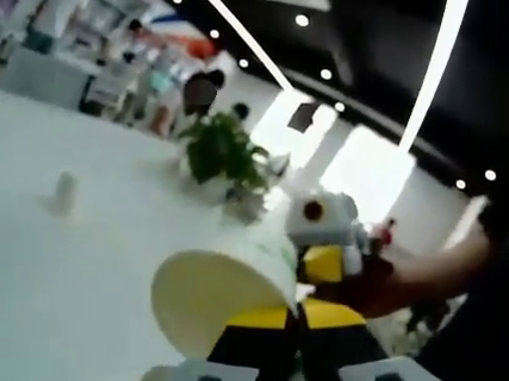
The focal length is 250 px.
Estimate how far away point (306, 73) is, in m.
4.960
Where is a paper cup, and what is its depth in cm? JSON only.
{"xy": [237, 289], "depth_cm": 10.1}
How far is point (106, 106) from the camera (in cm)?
219.4
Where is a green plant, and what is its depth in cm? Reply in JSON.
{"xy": [222, 150], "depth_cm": 80.6}
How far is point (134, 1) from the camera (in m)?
3.049
